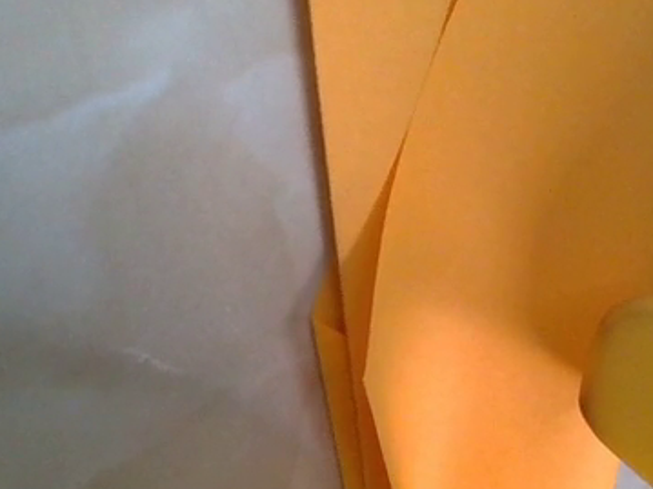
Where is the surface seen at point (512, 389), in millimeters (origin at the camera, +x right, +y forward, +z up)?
(24, 91, -19)

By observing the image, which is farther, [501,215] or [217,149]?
[501,215]

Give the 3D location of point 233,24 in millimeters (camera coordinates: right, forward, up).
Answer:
(-8, 65, 19)

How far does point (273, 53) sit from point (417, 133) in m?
0.019

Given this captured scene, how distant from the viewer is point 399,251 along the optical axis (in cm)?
8.0

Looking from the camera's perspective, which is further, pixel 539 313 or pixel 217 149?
pixel 539 313

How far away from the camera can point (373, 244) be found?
78mm

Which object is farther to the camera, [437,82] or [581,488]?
[581,488]

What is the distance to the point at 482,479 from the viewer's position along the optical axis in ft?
0.298

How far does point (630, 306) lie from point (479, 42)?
3.4 centimetres

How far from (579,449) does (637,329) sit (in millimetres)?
35

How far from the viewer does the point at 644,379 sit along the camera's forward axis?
0.071 meters

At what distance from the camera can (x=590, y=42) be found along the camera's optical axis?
0.289ft

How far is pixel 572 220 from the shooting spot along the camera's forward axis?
0.091 metres

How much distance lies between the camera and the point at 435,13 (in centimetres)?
7.8

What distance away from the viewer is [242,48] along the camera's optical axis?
6.6cm

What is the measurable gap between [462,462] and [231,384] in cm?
3.6

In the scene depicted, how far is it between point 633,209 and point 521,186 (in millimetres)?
20

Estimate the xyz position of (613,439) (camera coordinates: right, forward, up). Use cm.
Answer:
(3.2, 7.5, -2.1)

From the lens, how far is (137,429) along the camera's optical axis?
63 millimetres

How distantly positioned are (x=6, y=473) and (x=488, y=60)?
0.208 feet
